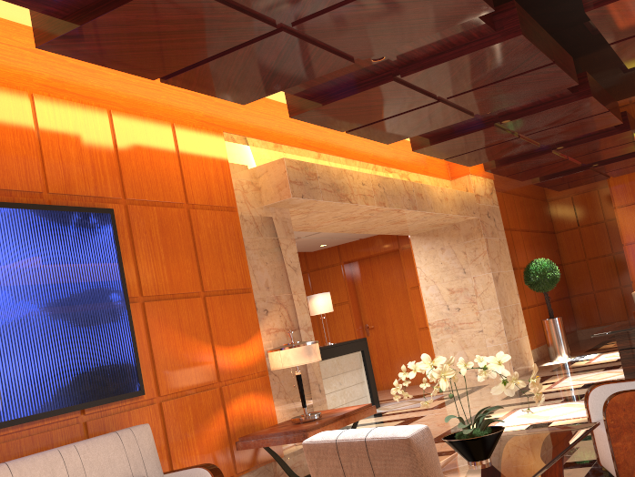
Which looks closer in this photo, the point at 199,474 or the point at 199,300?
the point at 199,474

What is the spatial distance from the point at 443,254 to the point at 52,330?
30.5ft

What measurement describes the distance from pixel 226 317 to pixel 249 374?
594 millimetres

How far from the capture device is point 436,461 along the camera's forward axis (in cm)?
256

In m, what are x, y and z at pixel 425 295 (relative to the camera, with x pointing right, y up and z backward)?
(1.88, -0.99, -14.03)

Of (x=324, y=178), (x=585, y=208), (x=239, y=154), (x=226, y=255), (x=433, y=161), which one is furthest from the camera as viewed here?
(x=585, y=208)

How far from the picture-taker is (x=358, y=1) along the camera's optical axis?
5013mm

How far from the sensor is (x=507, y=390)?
423 cm

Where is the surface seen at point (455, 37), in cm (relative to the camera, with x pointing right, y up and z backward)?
(108, 157, -632)

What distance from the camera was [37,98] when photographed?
593 centimetres

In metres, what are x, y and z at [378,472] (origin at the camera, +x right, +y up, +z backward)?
(0.20, -0.77, -2.64)

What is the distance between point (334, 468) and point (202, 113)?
549 centimetres

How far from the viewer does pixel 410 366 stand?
430 centimetres

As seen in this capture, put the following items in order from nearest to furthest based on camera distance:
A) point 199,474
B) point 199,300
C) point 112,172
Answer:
point 199,474 < point 112,172 < point 199,300

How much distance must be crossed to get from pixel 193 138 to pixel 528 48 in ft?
10.1

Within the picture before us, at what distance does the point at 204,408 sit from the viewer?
6.74m

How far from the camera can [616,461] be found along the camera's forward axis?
4972 mm

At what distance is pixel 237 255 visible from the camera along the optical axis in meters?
7.69

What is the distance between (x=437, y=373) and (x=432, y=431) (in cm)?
530

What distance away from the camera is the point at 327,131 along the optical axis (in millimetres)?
10075

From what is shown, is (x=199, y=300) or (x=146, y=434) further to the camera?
(x=199, y=300)

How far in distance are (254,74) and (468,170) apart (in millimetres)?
8279

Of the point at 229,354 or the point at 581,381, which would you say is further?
the point at 581,381
